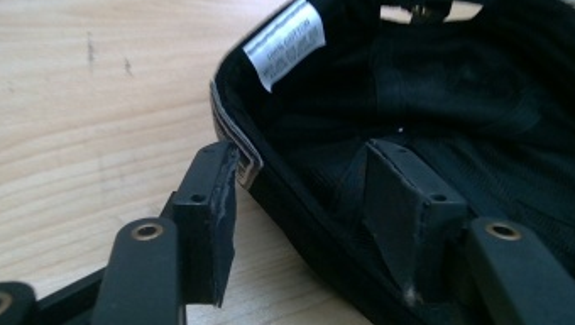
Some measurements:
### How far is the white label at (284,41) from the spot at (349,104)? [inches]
2.6

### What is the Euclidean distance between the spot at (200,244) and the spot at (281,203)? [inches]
1.4

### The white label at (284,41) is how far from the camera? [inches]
5.2

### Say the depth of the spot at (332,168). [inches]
6.9

